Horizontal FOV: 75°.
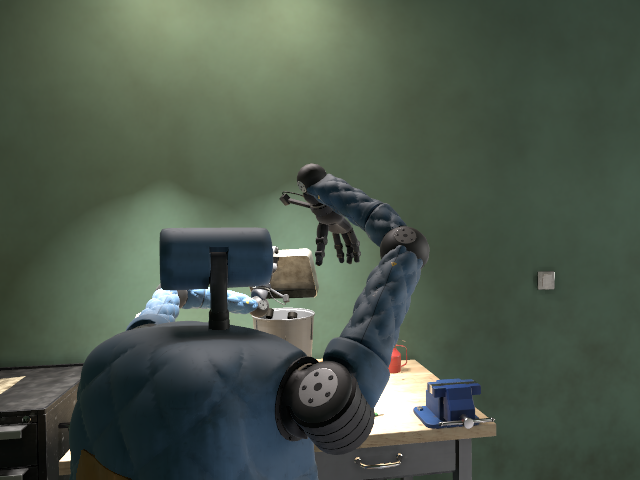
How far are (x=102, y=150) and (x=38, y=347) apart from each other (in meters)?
0.824

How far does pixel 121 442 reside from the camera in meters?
0.585

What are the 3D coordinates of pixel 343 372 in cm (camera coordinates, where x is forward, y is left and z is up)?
(58.8, -3.3, -18.8)

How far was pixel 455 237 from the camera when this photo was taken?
189.6cm

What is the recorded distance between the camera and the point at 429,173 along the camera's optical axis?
187.5cm

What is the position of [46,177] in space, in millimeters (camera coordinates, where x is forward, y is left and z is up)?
(1643, 1085, 248)

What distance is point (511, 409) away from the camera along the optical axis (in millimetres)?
1943

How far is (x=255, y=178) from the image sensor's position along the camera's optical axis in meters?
1.762

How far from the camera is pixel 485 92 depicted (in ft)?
6.273

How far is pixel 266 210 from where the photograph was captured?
5.807ft

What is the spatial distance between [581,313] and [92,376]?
6.894 ft

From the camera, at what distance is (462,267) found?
1.902 meters

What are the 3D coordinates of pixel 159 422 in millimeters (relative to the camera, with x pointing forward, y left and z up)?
(545, 211, -240)

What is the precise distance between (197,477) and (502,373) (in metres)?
1.770

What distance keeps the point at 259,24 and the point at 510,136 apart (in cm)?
123.7

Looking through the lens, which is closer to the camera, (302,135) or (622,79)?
(302,135)

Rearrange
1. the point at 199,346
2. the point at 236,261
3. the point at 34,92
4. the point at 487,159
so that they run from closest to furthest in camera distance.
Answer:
the point at 199,346 < the point at 236,261 < the point at 34,92 < the point at 487,159

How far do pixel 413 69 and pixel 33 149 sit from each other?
1.621 metres

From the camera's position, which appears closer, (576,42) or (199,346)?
(199,346)

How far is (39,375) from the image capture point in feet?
5.029

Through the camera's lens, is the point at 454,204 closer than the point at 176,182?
No

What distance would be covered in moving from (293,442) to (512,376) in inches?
65.10

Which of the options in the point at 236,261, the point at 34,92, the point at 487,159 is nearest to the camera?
the point at 236,261
